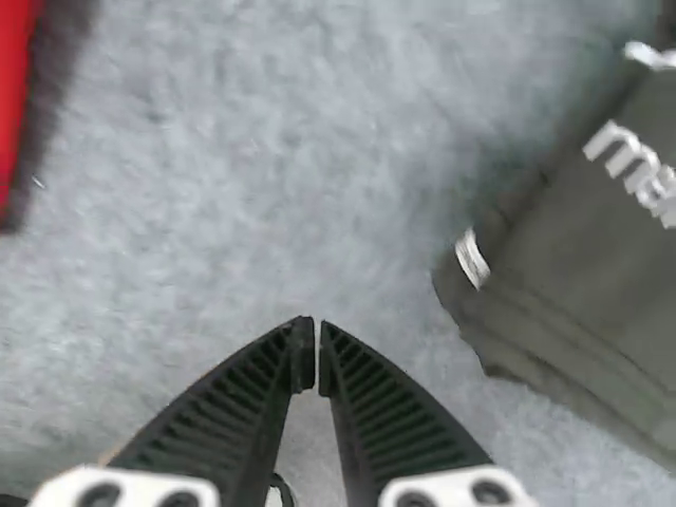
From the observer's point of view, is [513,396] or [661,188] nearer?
[661,188]

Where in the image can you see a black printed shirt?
[593,274]

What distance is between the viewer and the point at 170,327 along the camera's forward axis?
210 millimetres

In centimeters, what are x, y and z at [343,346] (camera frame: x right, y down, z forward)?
(-0.1, 2.5, 12.7)

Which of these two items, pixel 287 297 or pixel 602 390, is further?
pixel 287 297

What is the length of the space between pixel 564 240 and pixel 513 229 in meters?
0.016

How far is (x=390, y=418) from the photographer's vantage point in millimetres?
96

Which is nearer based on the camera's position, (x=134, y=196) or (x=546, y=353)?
(x=546, y=353)

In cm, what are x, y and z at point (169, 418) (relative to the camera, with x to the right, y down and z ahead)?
(-3.4, 3.1, 9.0)

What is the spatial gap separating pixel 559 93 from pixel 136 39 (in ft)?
0.543

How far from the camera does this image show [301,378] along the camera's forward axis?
12.4 cm

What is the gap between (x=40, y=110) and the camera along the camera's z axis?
0.598 ft

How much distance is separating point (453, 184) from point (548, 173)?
0.045m

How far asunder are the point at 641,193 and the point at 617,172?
0.011 m

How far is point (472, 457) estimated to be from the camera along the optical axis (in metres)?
0.084

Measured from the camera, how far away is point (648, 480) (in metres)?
0.251

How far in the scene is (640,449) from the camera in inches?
7.20

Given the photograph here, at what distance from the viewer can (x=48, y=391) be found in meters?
0.214
